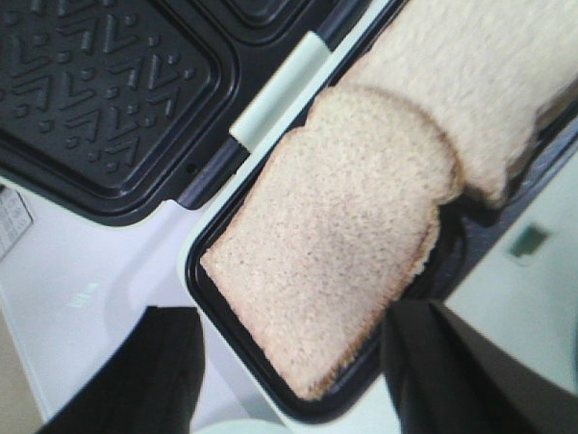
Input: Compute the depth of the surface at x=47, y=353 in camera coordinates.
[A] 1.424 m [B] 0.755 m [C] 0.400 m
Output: C
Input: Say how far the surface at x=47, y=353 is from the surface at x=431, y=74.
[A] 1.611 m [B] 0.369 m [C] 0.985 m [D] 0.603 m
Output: B
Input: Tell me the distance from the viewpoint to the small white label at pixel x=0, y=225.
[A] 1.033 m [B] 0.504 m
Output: B
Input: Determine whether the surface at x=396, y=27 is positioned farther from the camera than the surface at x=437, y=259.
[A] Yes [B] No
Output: A
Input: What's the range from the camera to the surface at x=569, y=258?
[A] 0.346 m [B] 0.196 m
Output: B
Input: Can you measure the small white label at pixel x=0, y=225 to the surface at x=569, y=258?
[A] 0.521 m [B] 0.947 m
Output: A
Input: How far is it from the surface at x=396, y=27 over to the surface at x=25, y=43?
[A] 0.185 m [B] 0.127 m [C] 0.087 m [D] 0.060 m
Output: A
